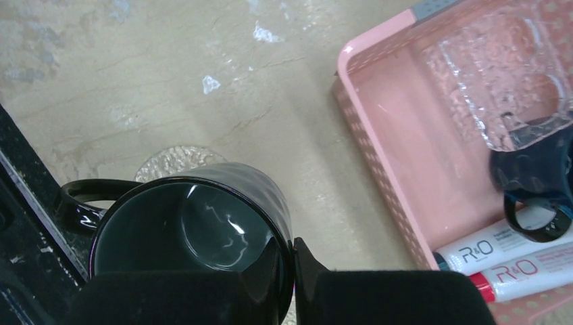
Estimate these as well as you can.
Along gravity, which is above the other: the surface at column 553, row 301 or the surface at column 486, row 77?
surface at column 553, row 301
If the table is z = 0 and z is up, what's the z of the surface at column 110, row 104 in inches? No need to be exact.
0
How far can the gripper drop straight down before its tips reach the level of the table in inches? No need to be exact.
6
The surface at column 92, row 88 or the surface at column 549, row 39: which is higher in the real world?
surface at column 549, row 39
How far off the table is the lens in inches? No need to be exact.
11
